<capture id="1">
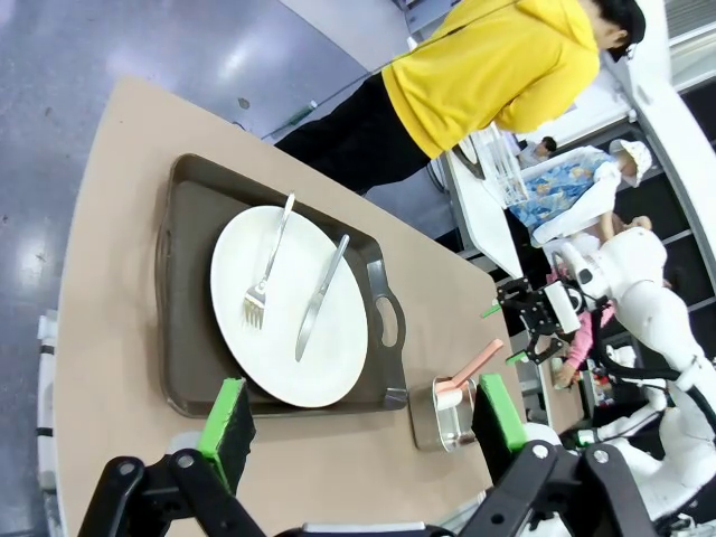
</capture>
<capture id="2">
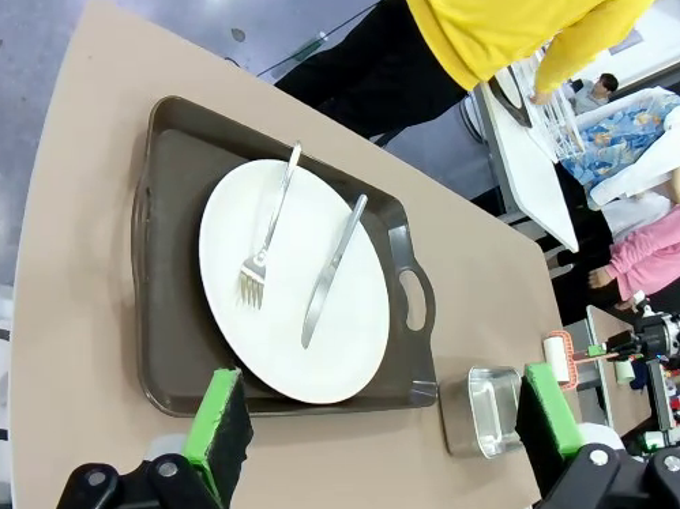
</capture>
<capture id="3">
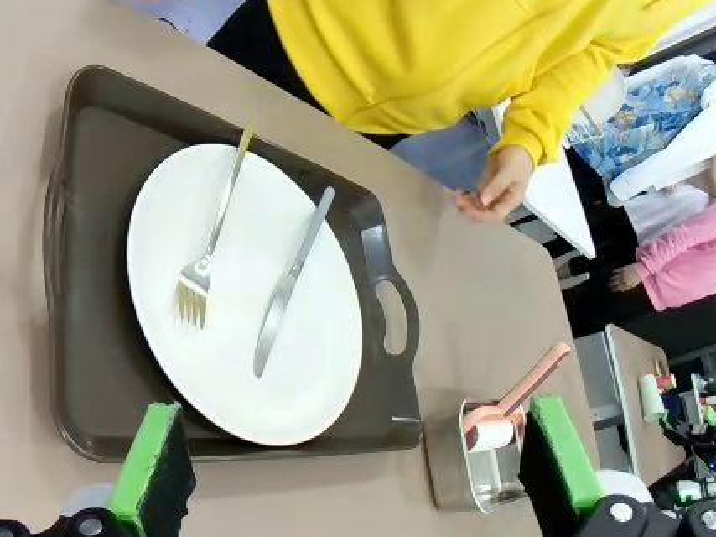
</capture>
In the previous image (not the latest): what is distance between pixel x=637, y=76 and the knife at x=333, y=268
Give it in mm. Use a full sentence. Pixel x=637, y=76 and the knife at x=333, y=268 sit about 5259 mm from each other.
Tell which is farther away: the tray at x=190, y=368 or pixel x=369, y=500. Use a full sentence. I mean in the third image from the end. Checking the tray at x=190, y=368 against pixel x=369, y=500, the farther from the camera turns out to be pixel x=369, y=500.
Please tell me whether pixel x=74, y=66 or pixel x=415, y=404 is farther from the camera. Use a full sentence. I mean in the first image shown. Comparing how far pixel x=74, y=66 and pixel x=415, y=404 are from the camera, the farther is pixel x=74, y=66.
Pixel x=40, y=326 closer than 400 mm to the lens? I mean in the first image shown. nope
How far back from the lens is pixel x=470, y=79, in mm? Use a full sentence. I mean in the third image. The camera is separated from pixel x=470, y=79 by 717 mm.
